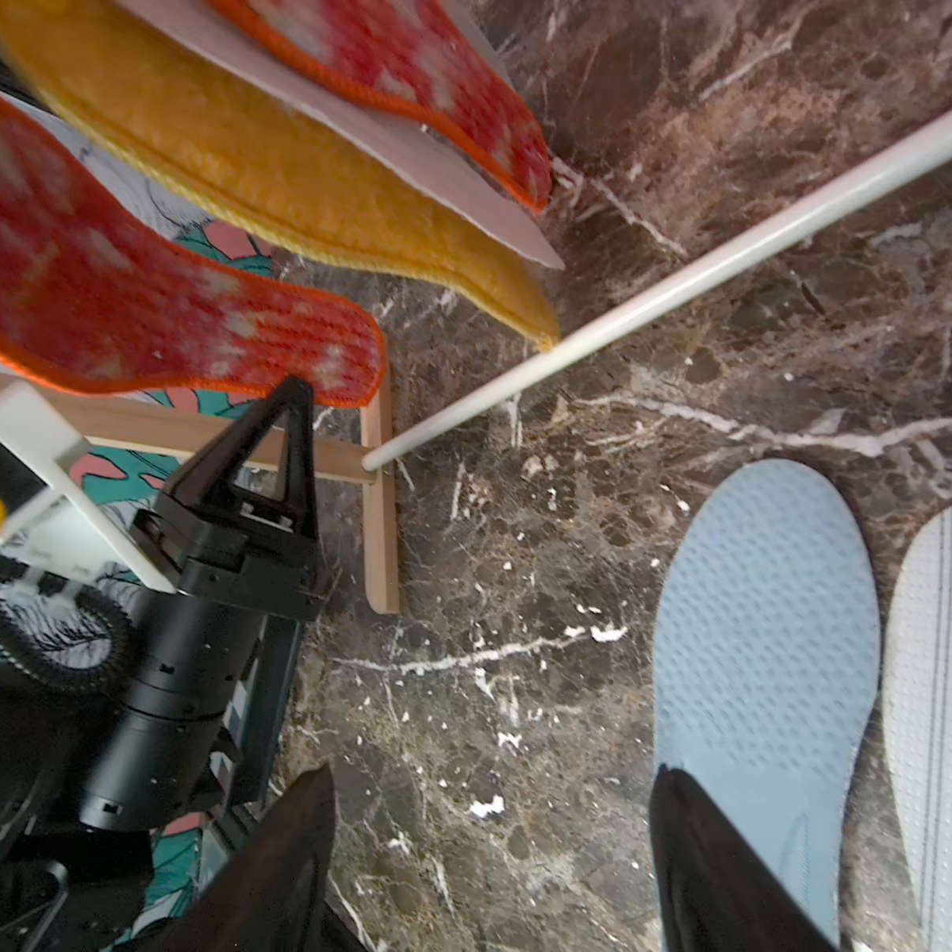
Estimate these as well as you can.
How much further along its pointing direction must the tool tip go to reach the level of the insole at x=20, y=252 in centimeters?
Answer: 10.3 cm
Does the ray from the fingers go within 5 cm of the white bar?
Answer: no
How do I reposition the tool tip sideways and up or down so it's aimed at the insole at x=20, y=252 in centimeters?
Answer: 13.7 cm to the left and 7.6 cm up
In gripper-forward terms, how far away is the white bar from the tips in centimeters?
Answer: 18.9 cm
